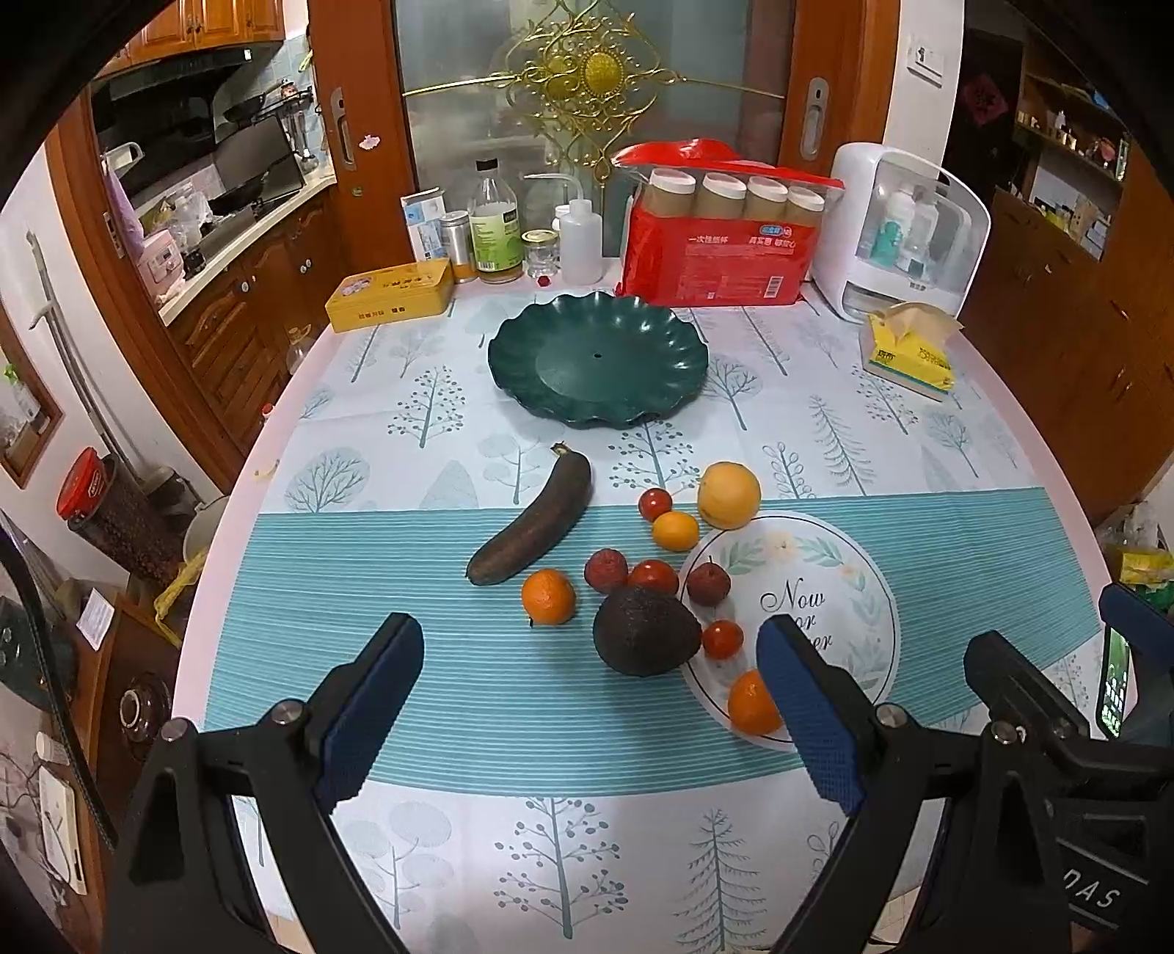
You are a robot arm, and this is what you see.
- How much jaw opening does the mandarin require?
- 4 centimeters
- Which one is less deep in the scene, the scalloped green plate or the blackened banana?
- The blackened banana
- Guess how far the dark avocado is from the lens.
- 26 centimeters
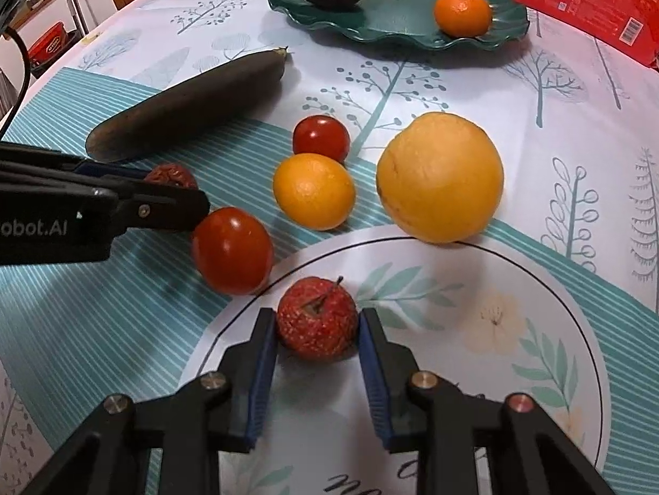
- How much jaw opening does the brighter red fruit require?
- 3 centimeters
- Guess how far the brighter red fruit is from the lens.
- 11 centimeters
